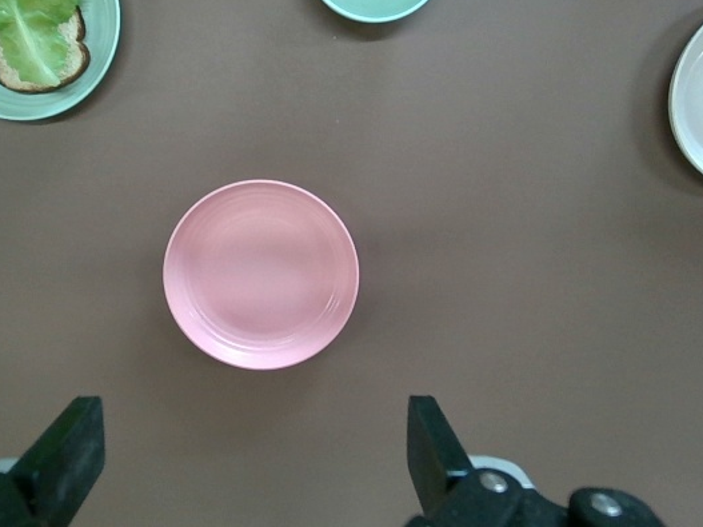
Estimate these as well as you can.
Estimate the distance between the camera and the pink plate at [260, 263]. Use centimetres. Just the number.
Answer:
54.3
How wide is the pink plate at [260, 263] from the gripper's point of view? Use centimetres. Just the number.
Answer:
19.6
